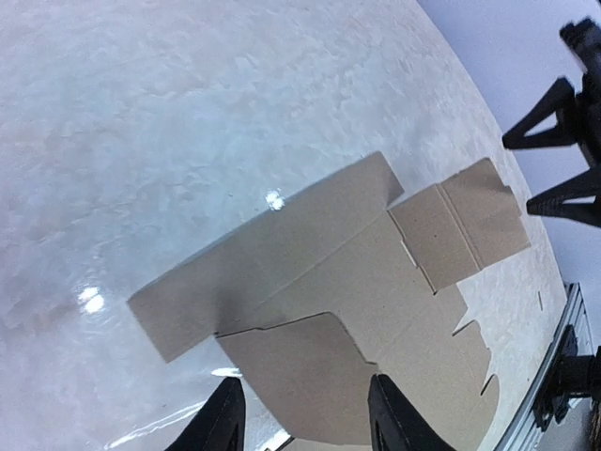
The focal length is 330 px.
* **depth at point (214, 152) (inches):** 9.1
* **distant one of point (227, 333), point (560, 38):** point (560, 38)
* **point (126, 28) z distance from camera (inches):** 8.6
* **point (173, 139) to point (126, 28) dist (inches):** 4.7
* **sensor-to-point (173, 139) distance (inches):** 8.7
